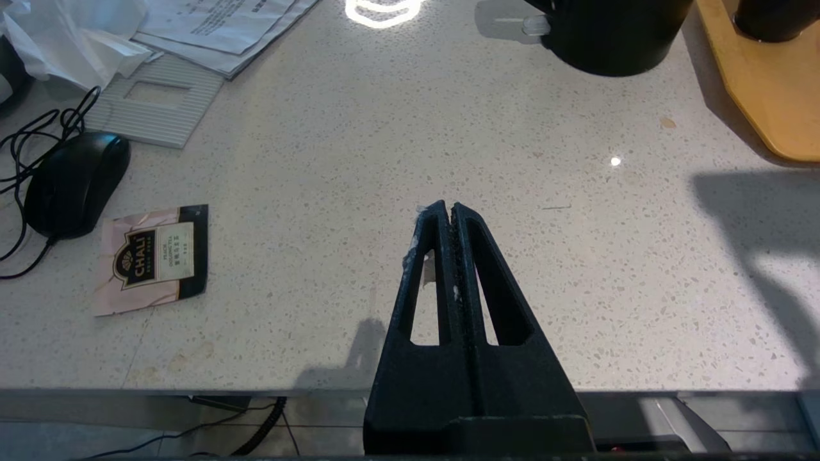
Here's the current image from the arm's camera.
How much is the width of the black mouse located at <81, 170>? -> The black mouse located at <81, 170> is roughly 0.068 m across.
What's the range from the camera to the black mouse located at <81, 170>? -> The distance between the camera and the black mouse located at <81, 170> comes out to 0.384 m.
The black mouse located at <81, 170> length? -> The estimated length of the black mouse located at <81, 170> is 0.113 m.
